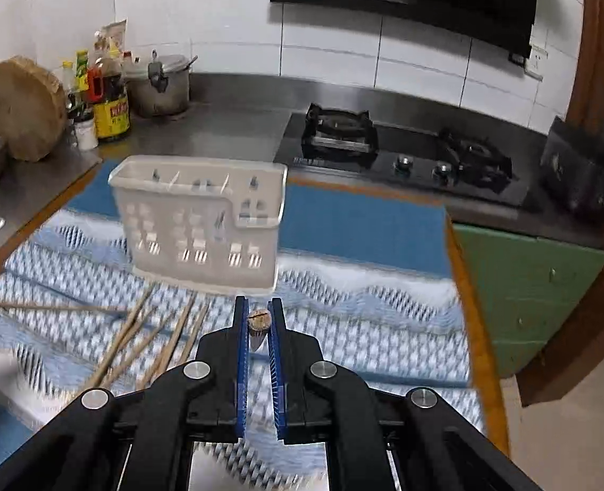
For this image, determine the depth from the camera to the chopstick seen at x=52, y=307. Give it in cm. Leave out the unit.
32.4
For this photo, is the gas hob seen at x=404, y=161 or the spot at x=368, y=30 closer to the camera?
gas hob seen at x=404, y=161
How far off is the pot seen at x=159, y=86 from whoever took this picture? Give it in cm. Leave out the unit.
75.3
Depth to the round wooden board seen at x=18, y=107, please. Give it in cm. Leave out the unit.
54.7
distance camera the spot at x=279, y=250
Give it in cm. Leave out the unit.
46.5
